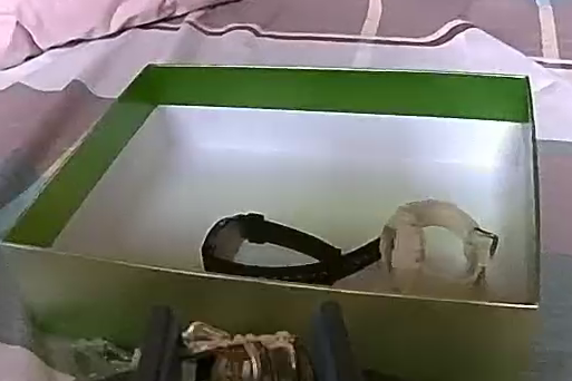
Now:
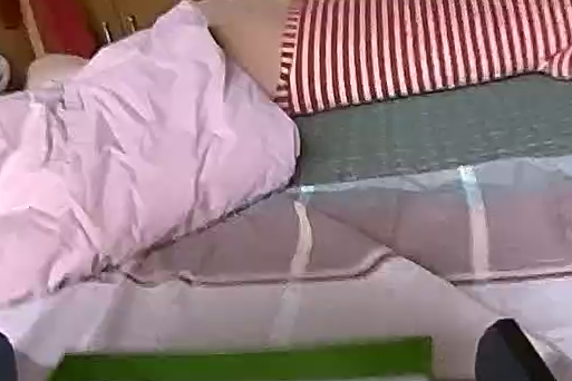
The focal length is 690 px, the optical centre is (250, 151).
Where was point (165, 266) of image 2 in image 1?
[232, 19]
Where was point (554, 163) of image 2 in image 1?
out of view
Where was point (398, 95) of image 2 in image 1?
out of view
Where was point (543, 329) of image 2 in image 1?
out of view
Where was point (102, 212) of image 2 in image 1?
out of view
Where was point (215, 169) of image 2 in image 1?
out of view
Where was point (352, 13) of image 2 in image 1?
out of view
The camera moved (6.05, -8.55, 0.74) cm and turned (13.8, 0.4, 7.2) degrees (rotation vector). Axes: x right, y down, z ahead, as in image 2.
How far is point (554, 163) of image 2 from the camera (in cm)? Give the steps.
Same point in image 1: out of view, so can't triangulate
Depth by eye ≈ 71.7 cm
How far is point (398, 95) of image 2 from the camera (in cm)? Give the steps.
Same point in image 1: out of view, so can't triangulate
Depth by eye ≈ 106.3 cm
